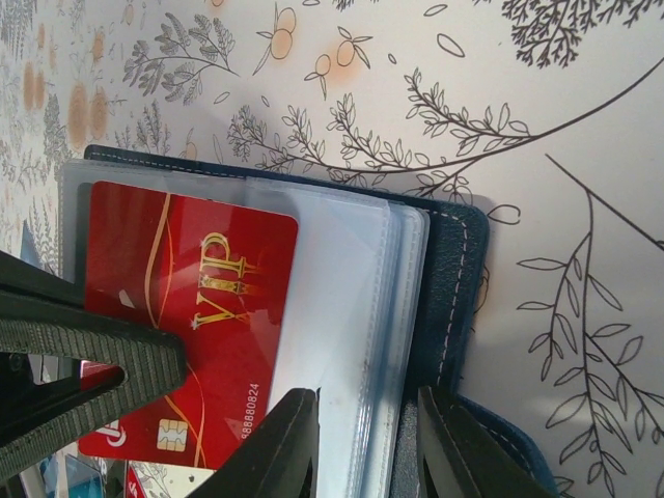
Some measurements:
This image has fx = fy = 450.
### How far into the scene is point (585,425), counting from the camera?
The camera is 8 centimetres from point (585,425).

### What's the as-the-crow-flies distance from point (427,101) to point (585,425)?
Just about 7 centimetres.

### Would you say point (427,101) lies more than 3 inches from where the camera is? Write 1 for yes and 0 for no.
1

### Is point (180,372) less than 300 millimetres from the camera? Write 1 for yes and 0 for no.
1

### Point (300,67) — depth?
Roughly 13 centimetres from the viewpoint.

